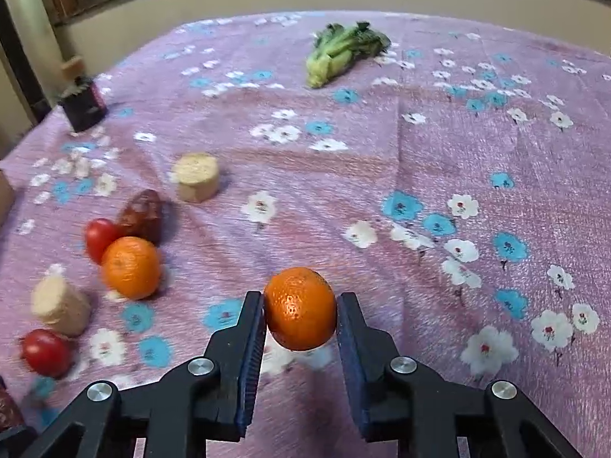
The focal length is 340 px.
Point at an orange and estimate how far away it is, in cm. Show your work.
Location: (300, 301)
Opposite edges: (297, 267), (302, 350)
Apparent size = sqrt((302 - 297)^2 + (350 - 267)^2) = 83 px
Actual size ≈ 3.1 cm
Depth = focal length * actual size / apparent size = 340 * 3.1 / 83 = 12.7 cm
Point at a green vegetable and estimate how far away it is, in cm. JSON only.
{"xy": [340, 46], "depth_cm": 35.2}
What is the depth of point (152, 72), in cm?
46.7
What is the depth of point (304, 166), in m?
0.239
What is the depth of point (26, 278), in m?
0.210
